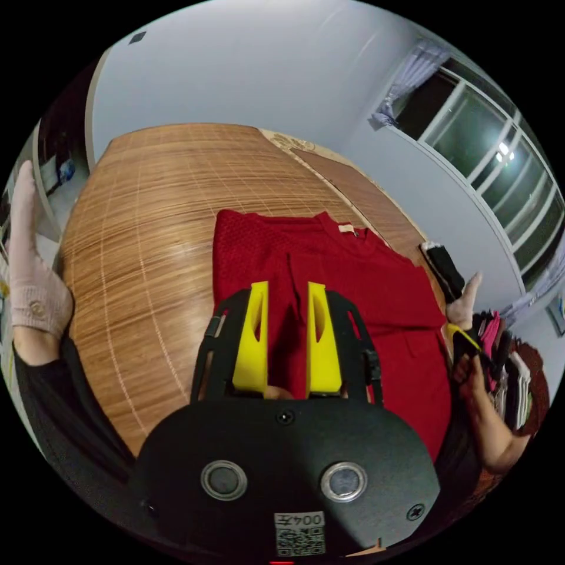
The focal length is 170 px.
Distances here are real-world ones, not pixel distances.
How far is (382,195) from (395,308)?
3.406 ft

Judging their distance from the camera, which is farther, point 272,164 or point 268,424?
point 272,164

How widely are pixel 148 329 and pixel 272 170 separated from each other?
56.7 centimetres

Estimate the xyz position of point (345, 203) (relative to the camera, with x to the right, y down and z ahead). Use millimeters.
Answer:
(226, -314, 546)

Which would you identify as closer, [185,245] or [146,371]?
[146,371]

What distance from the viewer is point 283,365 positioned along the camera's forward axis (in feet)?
0.654

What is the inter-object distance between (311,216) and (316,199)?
0.381ft

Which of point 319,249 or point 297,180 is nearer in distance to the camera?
point 319,249

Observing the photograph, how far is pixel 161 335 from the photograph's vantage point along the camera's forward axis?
0.167 m

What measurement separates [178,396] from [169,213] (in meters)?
0.304

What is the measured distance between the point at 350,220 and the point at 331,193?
0.150 m

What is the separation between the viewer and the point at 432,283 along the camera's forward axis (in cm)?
55.7

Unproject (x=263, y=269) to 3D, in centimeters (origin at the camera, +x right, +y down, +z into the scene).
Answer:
(-3.1, -2.7, 24.4)

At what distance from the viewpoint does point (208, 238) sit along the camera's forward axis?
0.851 ft

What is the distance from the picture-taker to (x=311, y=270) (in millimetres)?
283

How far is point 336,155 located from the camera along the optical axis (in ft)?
3.540

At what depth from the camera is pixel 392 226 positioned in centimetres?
66.2

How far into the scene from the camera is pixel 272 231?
0.282 m

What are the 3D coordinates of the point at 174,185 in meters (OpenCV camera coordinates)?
(-0.258, -0.239, 0.292)

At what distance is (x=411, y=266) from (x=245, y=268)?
53.4cm

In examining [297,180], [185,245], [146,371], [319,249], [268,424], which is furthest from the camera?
[297,180]

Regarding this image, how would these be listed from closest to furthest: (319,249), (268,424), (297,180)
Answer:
(268,424)
(319,249)
(297,180)

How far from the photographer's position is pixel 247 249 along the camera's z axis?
25.1 cm
